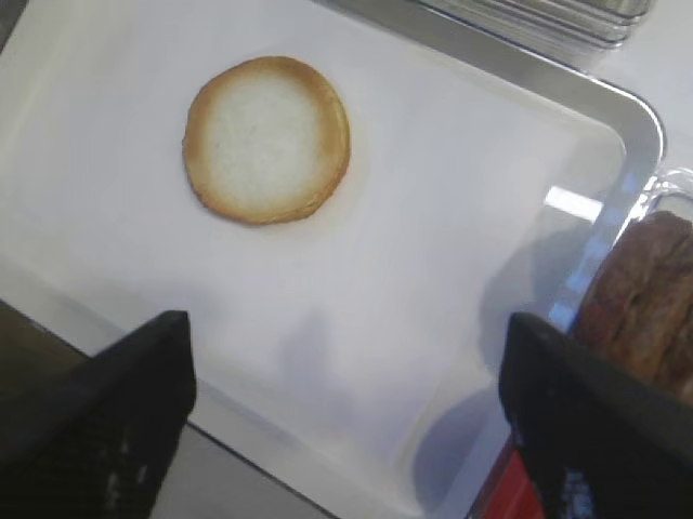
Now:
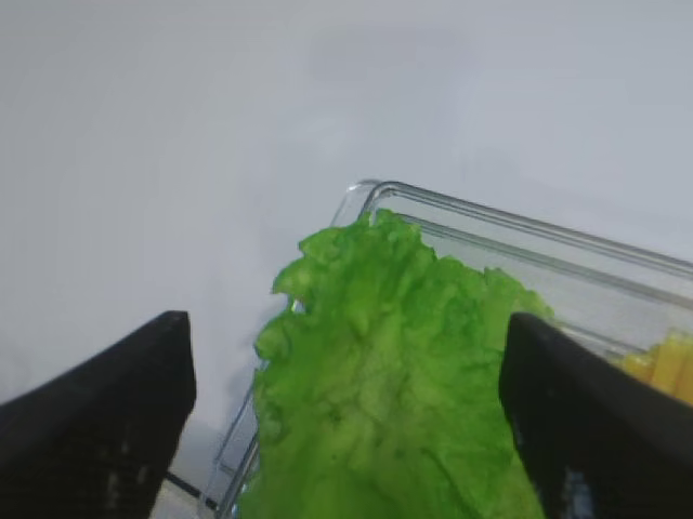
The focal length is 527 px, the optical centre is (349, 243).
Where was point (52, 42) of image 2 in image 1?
out of view
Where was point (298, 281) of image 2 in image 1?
out of view
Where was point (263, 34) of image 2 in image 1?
out of view
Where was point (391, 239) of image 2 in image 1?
out of view
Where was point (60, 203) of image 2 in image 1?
out of view
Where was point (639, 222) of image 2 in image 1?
out of view
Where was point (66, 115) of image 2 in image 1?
out of view
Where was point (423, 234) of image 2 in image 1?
out of view
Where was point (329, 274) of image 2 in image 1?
out of view
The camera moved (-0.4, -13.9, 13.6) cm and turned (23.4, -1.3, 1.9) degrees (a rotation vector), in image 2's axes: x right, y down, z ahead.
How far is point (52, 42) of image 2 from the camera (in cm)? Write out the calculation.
Same point in image 1: out of view, so can't triangulate
Depth ≈ 39.8 cm
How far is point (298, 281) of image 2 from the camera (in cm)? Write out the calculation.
Same point in image 1: out of view, so can't triangulate
Depth ≈ 16.3 cm
